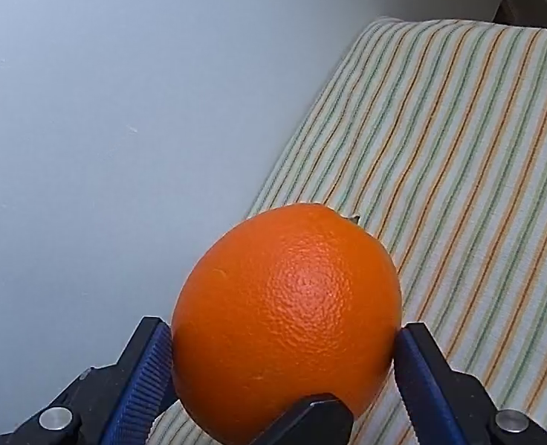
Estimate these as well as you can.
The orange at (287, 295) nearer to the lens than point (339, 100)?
yep
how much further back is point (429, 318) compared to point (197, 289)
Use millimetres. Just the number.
42
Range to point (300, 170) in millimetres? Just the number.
236
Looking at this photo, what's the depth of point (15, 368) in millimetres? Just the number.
192
